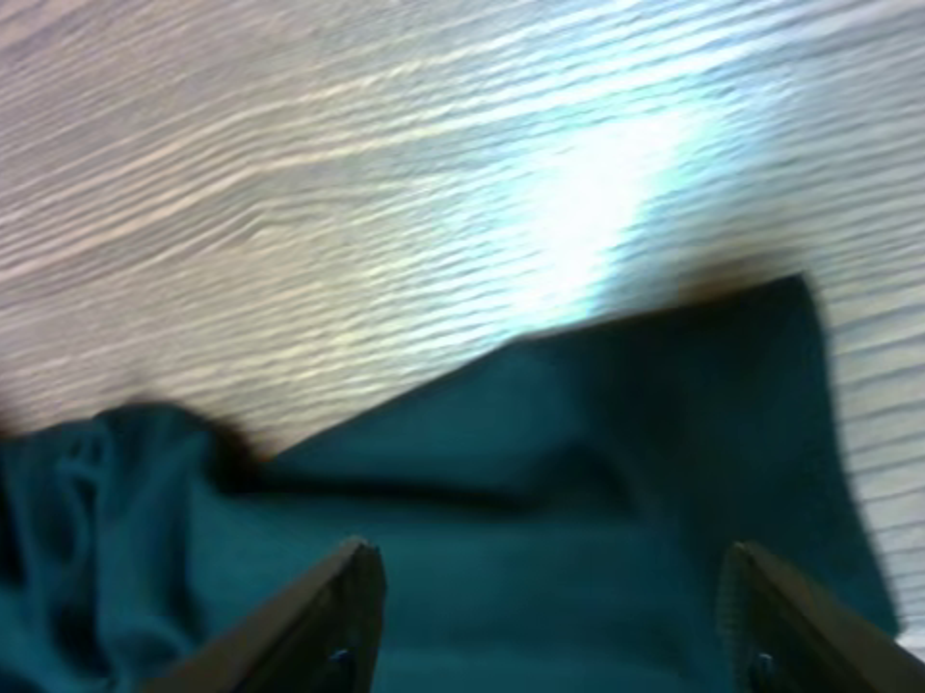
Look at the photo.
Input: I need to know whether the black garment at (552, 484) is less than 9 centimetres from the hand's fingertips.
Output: no
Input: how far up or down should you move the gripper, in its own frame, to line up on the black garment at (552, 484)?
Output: 7.4 centimetres down
